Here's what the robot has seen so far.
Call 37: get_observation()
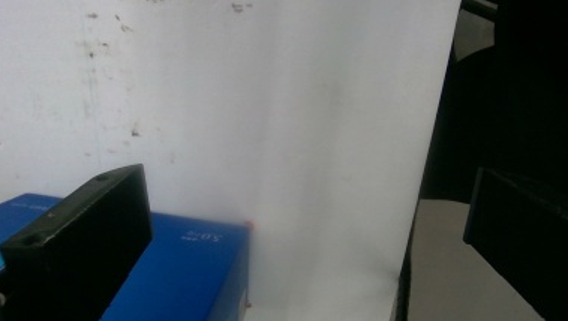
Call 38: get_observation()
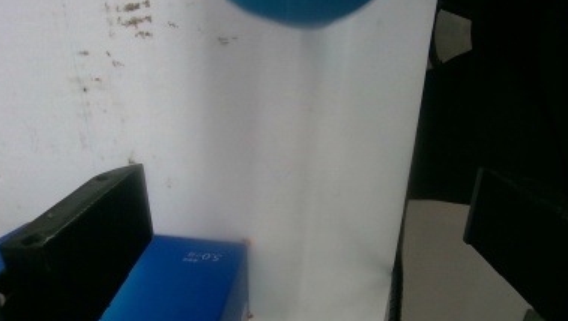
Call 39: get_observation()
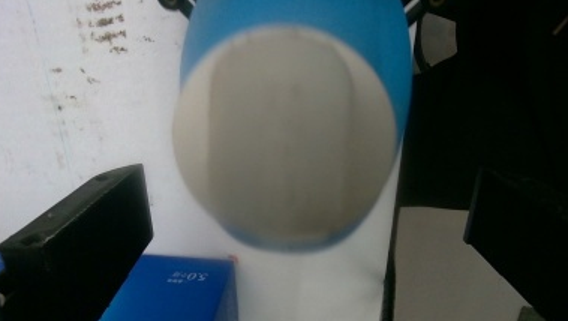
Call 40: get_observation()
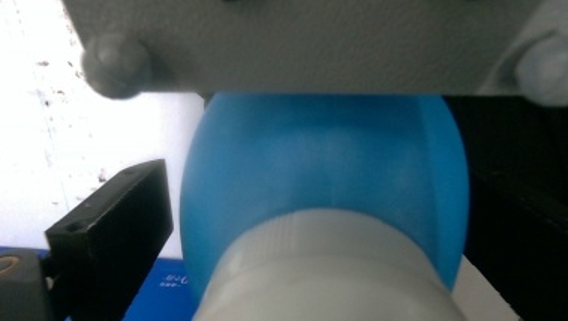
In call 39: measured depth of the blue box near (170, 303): 0.26 m
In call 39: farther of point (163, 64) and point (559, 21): point (559, 21)
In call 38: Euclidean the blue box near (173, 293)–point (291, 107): 0.18 m
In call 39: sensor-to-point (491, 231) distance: 0.09 m
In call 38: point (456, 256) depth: 1.01 m
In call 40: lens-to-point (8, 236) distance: 0.31 m
